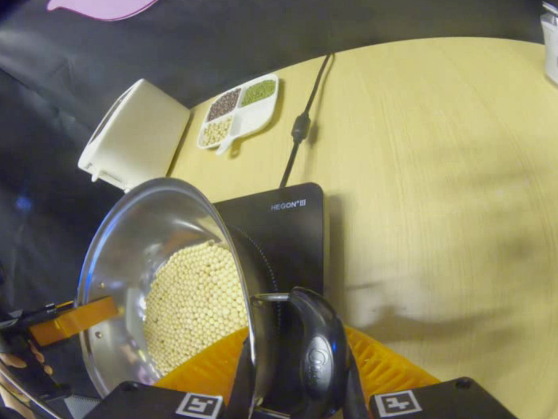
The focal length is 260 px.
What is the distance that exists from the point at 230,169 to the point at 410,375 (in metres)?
0.36

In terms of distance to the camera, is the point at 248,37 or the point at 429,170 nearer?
the point at 429,170

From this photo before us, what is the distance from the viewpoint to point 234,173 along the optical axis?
1.202 feet

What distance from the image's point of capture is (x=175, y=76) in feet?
1.43

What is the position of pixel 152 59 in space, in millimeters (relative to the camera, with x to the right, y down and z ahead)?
(-254, -338, 376)

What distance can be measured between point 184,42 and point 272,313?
0.49 meters

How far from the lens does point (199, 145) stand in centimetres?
42.3

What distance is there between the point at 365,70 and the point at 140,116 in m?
0.40

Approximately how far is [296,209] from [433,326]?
166 millimetres

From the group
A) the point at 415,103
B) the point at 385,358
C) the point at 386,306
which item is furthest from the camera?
the point at 415,103

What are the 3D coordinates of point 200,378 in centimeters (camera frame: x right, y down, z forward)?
(-3.4, 7.9, 8.1)

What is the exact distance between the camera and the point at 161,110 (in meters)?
0.45

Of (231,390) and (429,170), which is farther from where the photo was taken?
(429,170)

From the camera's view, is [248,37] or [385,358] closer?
[385,358]

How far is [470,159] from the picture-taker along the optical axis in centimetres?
20.0

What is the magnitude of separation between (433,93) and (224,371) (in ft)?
1.21

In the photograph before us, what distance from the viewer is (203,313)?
0.21 metres

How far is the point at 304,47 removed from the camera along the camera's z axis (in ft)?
1.23

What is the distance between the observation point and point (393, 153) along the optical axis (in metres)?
0.25

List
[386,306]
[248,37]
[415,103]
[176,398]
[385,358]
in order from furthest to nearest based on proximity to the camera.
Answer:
[248,37] > [415,103] > [386,306] > [385,358] > [176,398]

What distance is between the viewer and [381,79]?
0.30 metres

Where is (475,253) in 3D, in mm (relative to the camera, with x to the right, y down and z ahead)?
(168, 40, 169)

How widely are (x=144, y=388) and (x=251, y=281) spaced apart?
0.268 ft
